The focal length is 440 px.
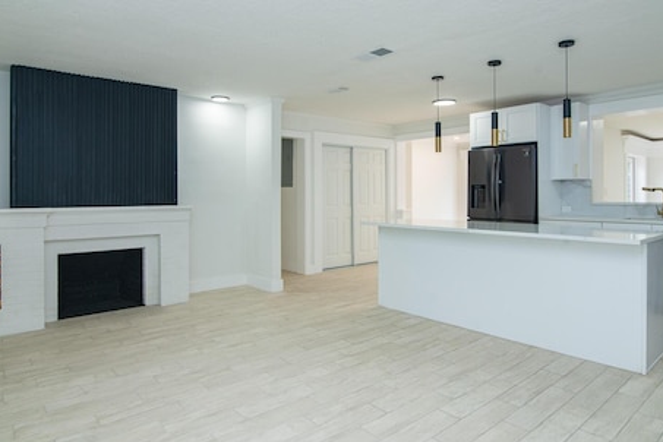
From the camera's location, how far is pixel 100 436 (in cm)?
236

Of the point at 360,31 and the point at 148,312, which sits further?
the point at 148,312

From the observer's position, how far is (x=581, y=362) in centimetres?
322

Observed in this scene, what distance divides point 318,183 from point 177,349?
3.76 m

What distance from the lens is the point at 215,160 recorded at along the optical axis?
19.1 feet

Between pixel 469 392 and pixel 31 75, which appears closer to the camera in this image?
pixel 469 392

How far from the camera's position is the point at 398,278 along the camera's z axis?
4.66 metres

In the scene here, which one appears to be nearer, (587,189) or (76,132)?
(76,132)

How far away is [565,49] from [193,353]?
3925 mm

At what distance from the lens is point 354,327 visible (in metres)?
4.14

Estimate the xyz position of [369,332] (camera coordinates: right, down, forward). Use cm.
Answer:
(35, 99, 396)

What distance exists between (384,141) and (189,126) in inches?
140

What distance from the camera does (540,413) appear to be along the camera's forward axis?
8.10 feet

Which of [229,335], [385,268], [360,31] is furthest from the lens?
[385,268]

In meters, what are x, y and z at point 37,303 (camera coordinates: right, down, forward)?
(-2.75, 0.76, 4.28)

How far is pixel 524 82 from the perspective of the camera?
4674mm

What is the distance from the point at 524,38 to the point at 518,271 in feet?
6.17

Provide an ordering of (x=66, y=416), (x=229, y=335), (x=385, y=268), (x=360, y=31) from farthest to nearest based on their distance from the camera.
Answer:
(x=385, y=268) → (x=229, y=335) → (x=360, y=31) → (x=66, y=416)

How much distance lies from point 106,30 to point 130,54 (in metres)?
0.63

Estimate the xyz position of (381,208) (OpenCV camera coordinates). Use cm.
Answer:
(92, -24, 796)

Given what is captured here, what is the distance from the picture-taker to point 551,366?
3135 millimetres

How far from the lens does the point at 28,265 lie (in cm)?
424

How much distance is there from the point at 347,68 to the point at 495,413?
318 centimetres
